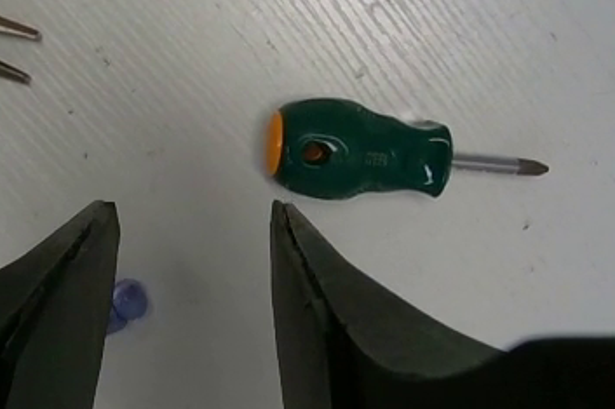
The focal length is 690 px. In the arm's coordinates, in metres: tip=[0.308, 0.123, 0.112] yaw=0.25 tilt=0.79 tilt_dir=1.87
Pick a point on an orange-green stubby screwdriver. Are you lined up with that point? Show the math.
Orange-green stubby screwdriver: pixel (361, 152)
Spot straight below the gripper: (218, 161)
Gap right in the image ≈ 0.047 m
Gap up in the image ≈ 0.007 m
Image right, in the arm's axes = (cos(yaw), sin(yaw)) = (cos(0.25), sin(0.25)) = (0.969, 0.247)
Image up, in the arm's axes = (-sin(yaw), cos(yaw)) = (-0.247, 0.969)
Move = gap right × image right + gap up × image up = 0.047 × (0.969, 0.247) + 0.007 × (-0.247, 0.969) = (0.044, 0.018) m
New position = tip + move = (0.308, 0.123) + (0.044, 0.018) = (0.352, 0.141) m
Distance to move = √(0.044² + 0.018²) = 0.048 m
Lined up (within 0.02 m)? 0.048 ≥ 0.02, so no
